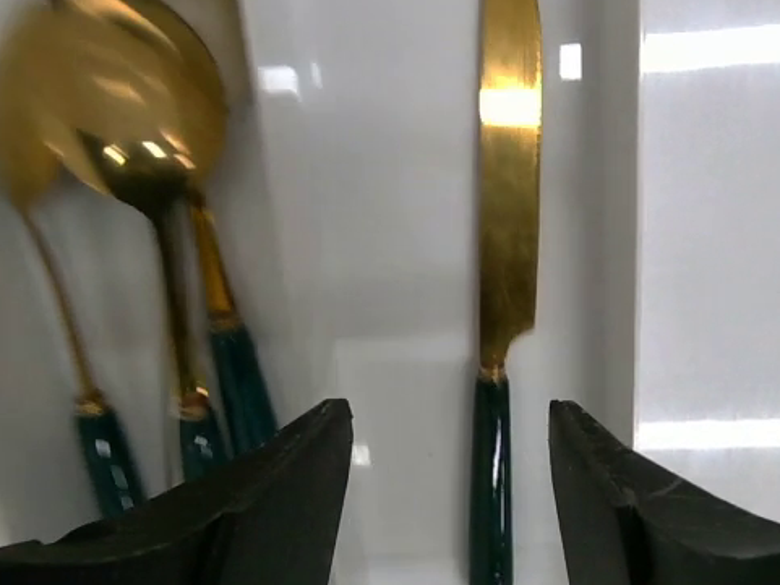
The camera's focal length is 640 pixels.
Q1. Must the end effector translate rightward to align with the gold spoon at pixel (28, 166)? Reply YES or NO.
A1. NO

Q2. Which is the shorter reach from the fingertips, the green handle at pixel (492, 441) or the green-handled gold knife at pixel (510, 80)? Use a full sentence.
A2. Of the green-handled gold knife at pixel (510, 80) and the green handle at pixel (492, 441), the fingertips are closer to the green handle.

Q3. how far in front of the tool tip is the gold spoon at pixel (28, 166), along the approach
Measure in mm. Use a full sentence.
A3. Depth-wise, along the approach, the gold spoon at pixel (28, 166) lies in front of the fingers by 48 mm.

